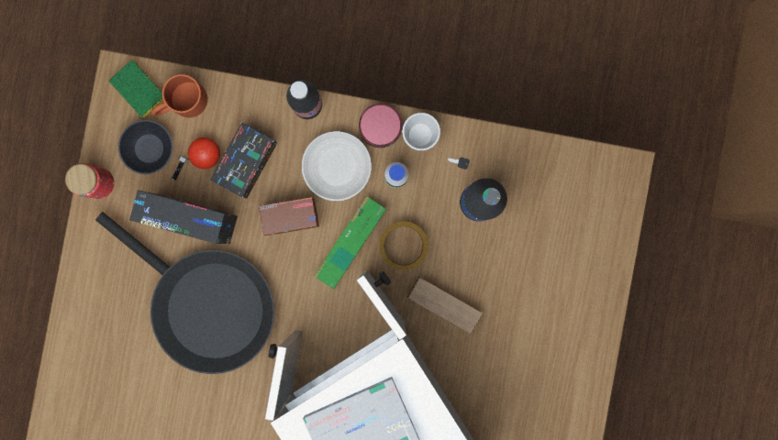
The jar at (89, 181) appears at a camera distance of 2.28 metres.
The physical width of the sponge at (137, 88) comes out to 0.06 metres.
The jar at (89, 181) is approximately 0.06 metres in width.
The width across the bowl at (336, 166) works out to 0.13 metres.
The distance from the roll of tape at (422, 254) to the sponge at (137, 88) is 0.64 metres.
